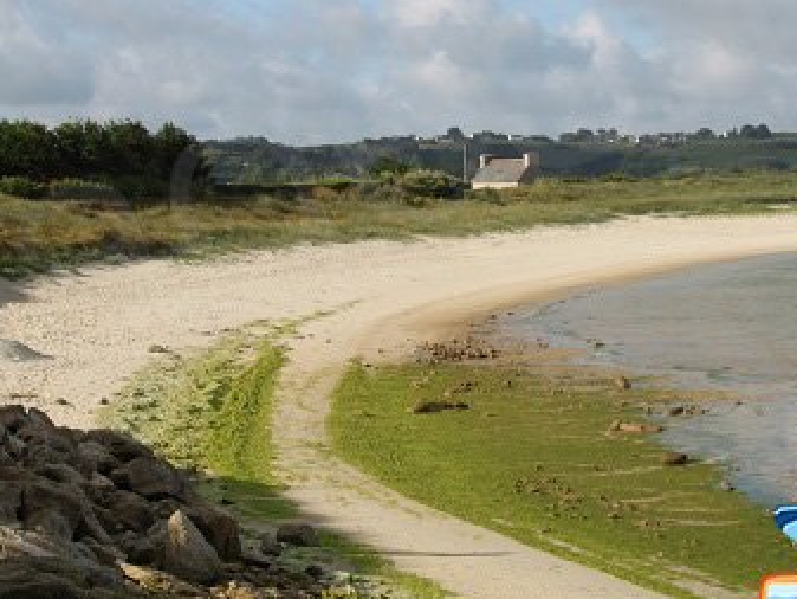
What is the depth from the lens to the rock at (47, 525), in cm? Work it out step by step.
Edge pixels: (28, 516), (74, 538)
Real span parallel to the image plane ~ 37.4 cm
Apparent span = sqrt((74 - 28)**2 + (538 - 516)**2) = 51 px
Focal length ~ 1280 px
Depth = focal length * real span / apparent span = 1280 * 37.4 / 51 = 938.7 cm
